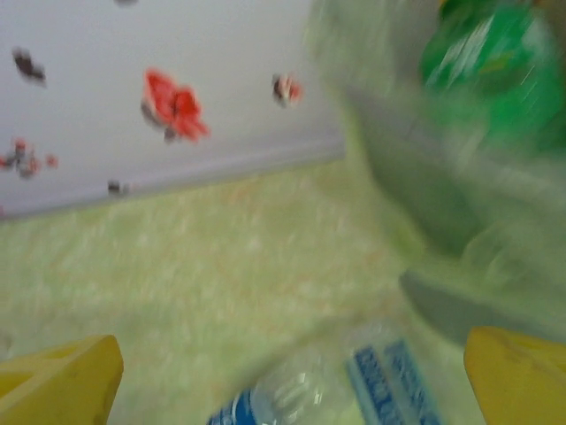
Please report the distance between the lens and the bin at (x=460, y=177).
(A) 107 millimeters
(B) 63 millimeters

(A)

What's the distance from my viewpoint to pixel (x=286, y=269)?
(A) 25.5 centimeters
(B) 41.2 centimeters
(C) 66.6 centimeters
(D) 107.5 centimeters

(B)

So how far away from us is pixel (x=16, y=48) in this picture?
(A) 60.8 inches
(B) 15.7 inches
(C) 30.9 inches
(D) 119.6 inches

(B)

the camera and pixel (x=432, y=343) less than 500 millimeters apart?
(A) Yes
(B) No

(A)

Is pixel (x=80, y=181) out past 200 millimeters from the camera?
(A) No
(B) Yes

(B)

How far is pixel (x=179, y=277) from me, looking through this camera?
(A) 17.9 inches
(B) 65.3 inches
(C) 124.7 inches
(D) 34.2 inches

(A)

